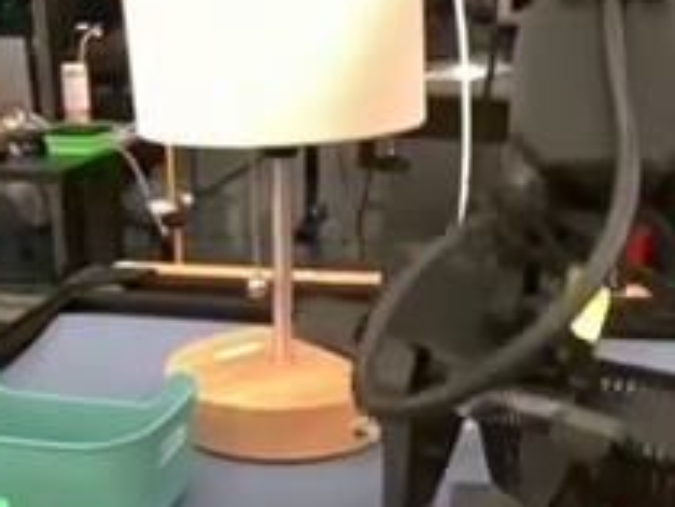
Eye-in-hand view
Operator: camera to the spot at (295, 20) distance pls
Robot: I'd estimate 50.1 cm.
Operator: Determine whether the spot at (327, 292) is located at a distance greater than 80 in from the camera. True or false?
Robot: false
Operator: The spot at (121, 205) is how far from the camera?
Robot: Its depth is about 271.9 cm.
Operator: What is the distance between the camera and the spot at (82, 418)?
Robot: Looks like 54.0 cm.
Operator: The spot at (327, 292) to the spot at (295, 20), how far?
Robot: Close to 35.6 cm.
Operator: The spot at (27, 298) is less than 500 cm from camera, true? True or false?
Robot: true
